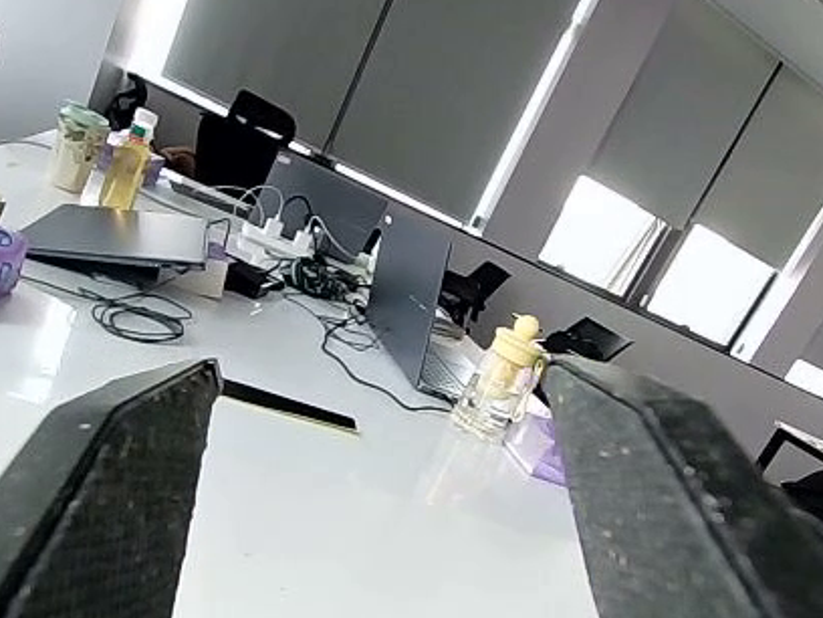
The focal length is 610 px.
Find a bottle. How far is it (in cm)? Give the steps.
Pixel: (495, 396)
Edge pixels: (475, 436), (537, 320)
Apparent span = sqrt((537 - 475)^2 + (436 - 320)^2) = 132 px
True span ≈ 18.2 cm
Depth = focal length * true span / apparent span = 610 * 18.2 / 132 = 84.1 cm
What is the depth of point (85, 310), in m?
0.680
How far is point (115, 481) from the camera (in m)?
0.069
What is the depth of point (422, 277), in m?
0.956
